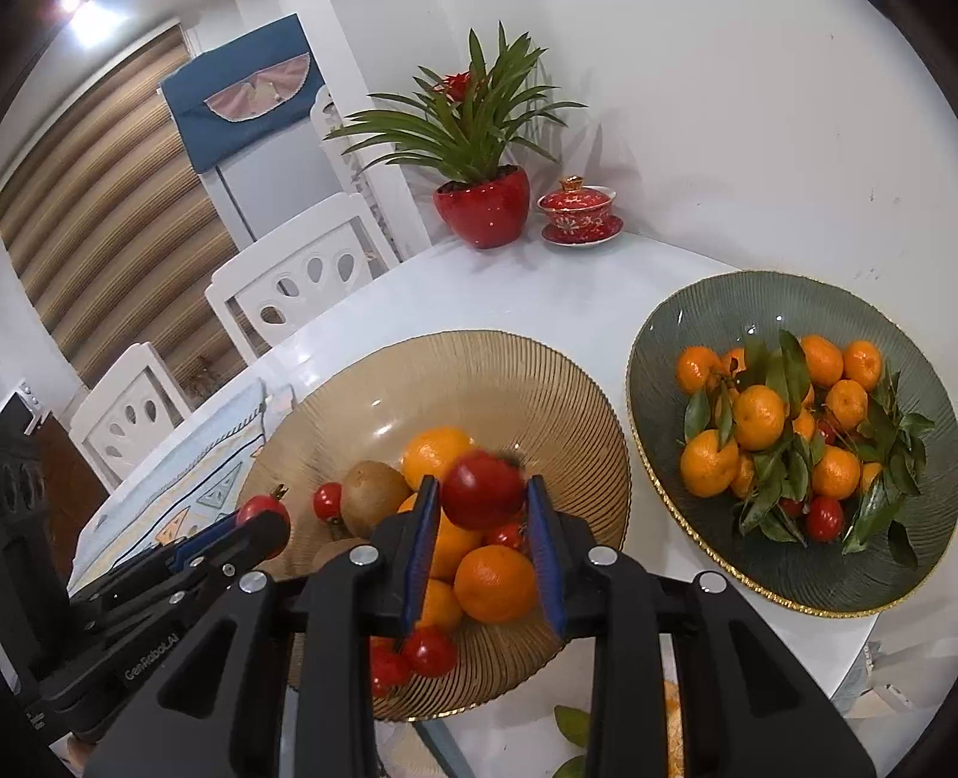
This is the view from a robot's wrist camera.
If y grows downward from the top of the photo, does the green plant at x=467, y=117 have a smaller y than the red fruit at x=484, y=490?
yes
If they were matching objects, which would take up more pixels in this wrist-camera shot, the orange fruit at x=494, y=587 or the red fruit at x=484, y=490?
the red fruit
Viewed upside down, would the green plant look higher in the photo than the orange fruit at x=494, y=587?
no
